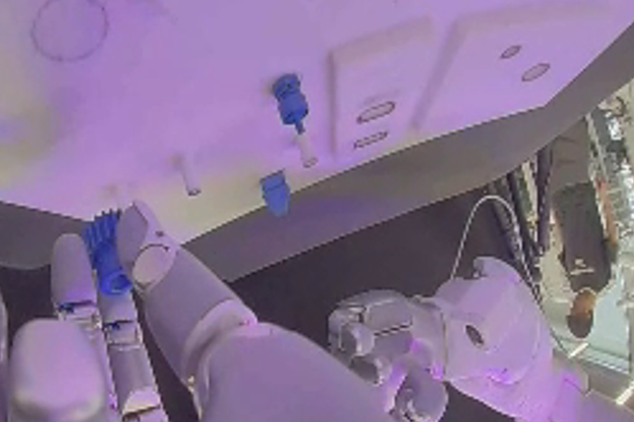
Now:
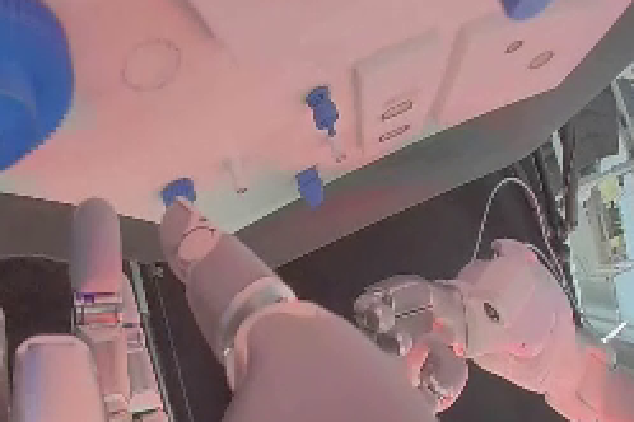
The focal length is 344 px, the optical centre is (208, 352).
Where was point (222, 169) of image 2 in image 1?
[171, 166]
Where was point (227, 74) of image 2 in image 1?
[171, 48]
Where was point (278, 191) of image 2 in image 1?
[239, 197]
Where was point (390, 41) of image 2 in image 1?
[374, 27]
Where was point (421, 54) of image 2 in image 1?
[409, 46]
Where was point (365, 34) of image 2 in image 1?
[345, 12]
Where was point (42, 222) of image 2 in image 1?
out of view
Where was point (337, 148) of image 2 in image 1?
[306, 151]
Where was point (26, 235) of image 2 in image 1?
out of view
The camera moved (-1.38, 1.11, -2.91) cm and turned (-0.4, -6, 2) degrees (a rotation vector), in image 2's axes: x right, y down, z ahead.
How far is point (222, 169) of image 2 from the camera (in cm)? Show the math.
Match in image 1: (171, 166)
Lens distortion: too large to triangulate
Depth ≈ 22.1 cm
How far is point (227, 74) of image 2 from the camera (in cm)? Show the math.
Match in image 1: (171, 48)
Lens distortion: too large to triangulate
Depth ≈ 13.3 cm
